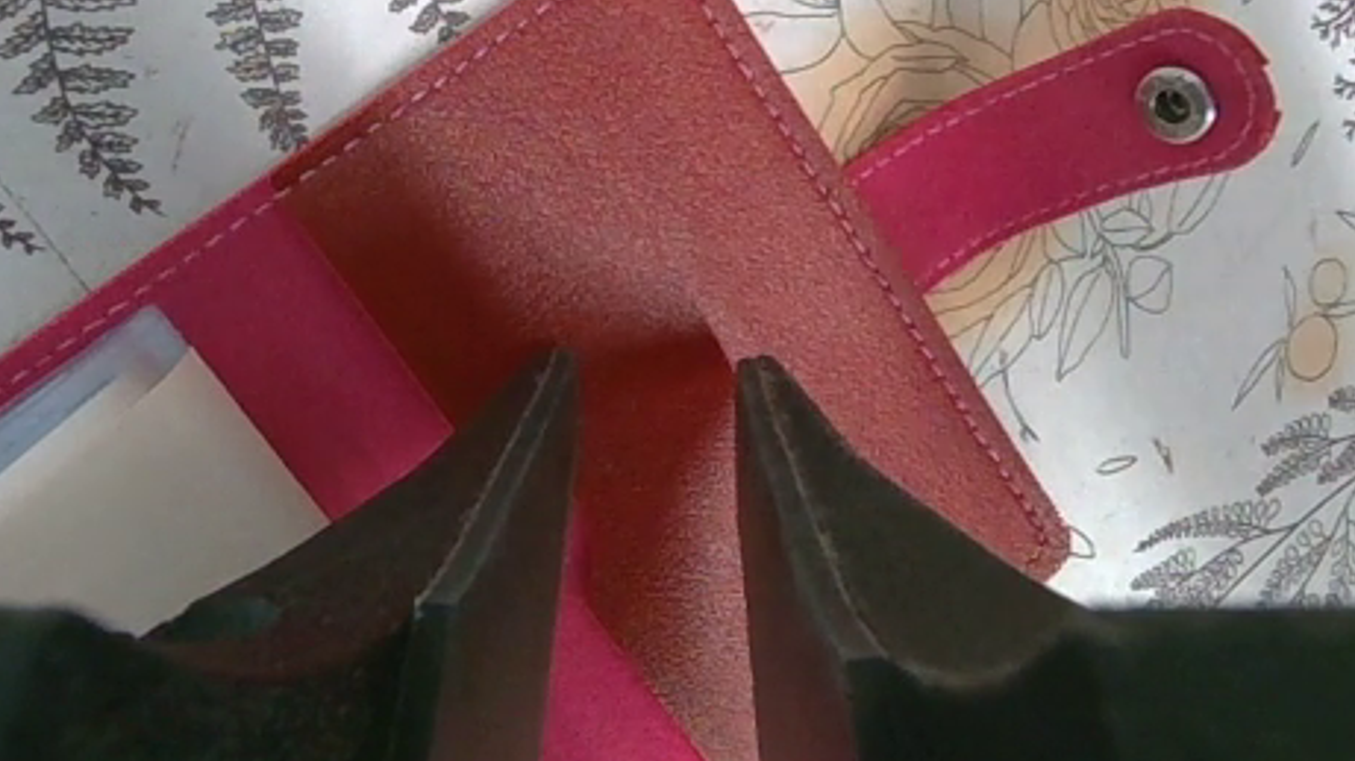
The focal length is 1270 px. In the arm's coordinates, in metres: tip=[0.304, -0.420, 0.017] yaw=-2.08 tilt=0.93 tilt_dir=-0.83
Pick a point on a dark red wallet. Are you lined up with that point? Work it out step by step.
Dark red wallet: at (586, 198)
Where the gripper would land if it went straight down: (637, 366)
Offset right in the picture ≈ -0.007 m
Offset up in the picture ≈ 0.021 m
Picture right, in the arm's axes = (cos(yaw), sin(yaw)) = (cos(-2.08), sin(-2.08)) = (-0.487, -0.873)
Picture up, in the arm's axes = (-sin(yaw), cos(yaw)) = (0.873, -0.487)
Move = offset right × picture right + offset up × picture up = -0.007 × (-0.487, -0.873) + 0.021 × (0.873, -0.487) = (0.022, -0.004) m
Target = tip + move = (0.304, -0.420) + (0.022, -0.004) = (0.326, -0.424) m
Length of the move = √(0.022² + (-0.004)²) = 0.022 m
Lined up (within 0.02 m)? 0.022 ≥ 0.02, so no
